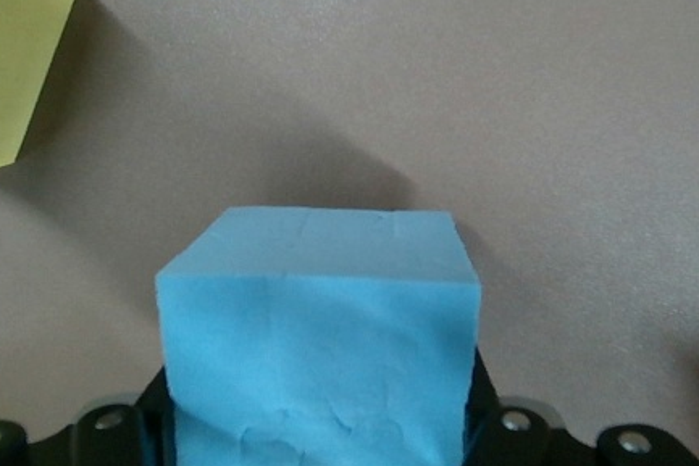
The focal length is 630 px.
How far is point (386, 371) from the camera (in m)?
0.117
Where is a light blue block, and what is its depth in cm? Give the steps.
Pixel: (322, 326)
Edge pixels: (167, 367), (472, 367)
Apparent size = 472 - 167 = 305 px
True size: about 5.8 cm
Depth = focal length * true size / apparent size = 630 * 5.8 / 305 = 12.0 cm
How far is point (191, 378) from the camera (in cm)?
11.9
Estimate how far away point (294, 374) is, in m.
0.118
